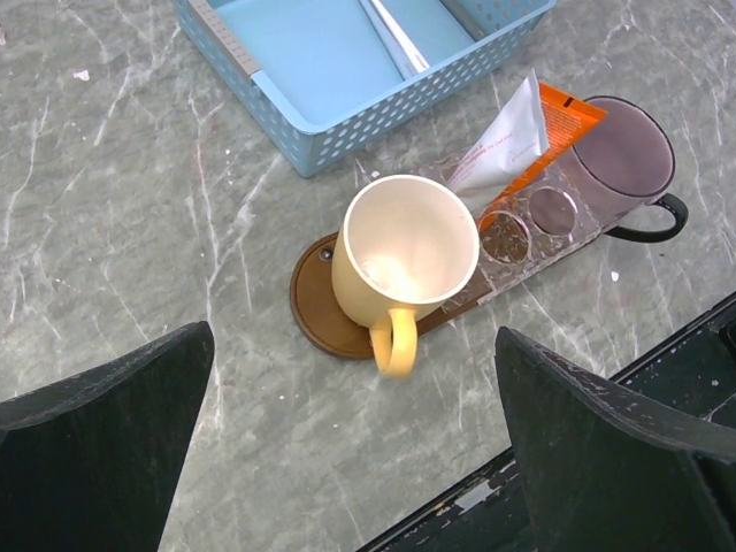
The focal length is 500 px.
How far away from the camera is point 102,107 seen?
0.410 meters

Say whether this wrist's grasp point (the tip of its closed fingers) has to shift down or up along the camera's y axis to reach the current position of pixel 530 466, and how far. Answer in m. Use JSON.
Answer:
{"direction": "down", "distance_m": 0.027}

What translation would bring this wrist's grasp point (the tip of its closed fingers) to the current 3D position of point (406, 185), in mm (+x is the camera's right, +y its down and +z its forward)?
(28, -73, 153)

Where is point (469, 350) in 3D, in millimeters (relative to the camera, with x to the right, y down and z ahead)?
(84, 61, 407)

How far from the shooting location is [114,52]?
43.0cm

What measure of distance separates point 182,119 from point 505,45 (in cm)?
30.0

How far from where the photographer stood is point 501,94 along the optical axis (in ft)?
1.670

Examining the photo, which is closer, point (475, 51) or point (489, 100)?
point (475, 51)

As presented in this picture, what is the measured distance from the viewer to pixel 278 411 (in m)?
0.360

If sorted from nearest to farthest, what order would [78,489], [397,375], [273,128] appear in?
[78,489], [397,375], [273,128]

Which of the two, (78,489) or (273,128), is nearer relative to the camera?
(78,489)

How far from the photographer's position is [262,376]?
1.199ft

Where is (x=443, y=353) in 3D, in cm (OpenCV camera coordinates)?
(6.1, 6.3, 40.1)

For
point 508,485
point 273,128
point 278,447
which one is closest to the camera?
point 278,447

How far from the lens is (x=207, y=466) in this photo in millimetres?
338

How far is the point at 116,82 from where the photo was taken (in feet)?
1.379

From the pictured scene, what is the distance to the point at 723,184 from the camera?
0.537 m

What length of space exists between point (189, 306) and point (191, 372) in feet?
0.828

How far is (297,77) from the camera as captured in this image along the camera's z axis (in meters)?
0.459

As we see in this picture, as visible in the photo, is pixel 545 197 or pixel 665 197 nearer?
pixel 545 197

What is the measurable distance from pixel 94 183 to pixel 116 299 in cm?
9.8

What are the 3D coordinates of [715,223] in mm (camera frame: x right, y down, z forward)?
(366, -55, 514)

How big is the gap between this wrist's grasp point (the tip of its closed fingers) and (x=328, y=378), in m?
0.235

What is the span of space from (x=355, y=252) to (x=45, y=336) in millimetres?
223

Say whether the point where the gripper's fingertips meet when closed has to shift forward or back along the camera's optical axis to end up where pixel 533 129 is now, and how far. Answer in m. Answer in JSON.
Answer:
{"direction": "forward", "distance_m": 0.113}

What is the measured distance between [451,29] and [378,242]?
0.298 meters

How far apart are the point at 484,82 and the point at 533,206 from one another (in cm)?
23.2
